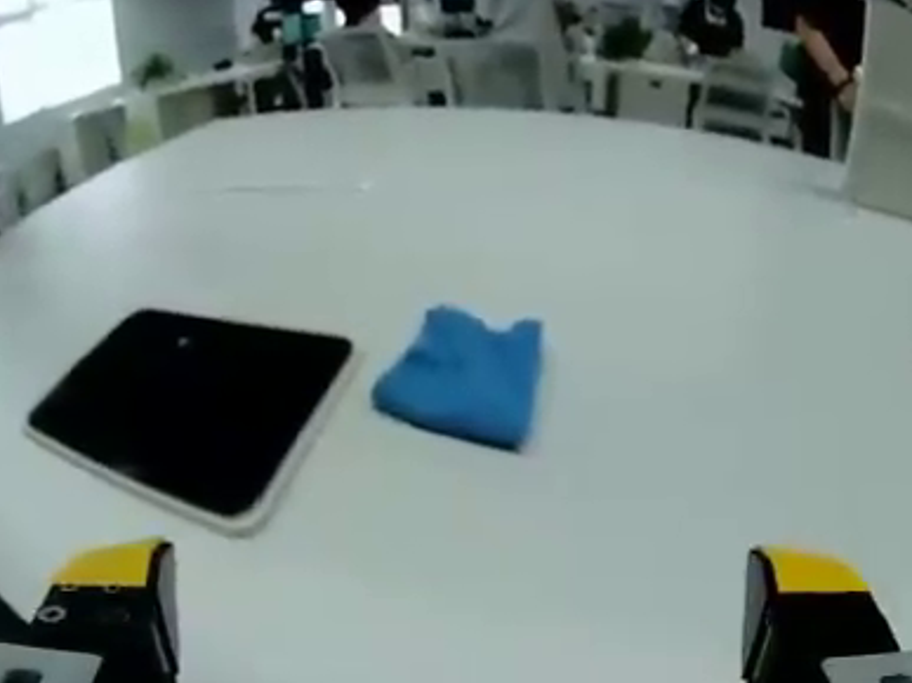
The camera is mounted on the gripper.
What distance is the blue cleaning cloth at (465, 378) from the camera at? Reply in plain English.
Along the camera's viewing axis, the blue cleaning cloth at (465, 378) is 290 mm out.

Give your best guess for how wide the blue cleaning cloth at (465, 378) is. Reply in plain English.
A gripper closing on the blue cleaning cloth at (465, 378) needs an opening of about 87 mm.

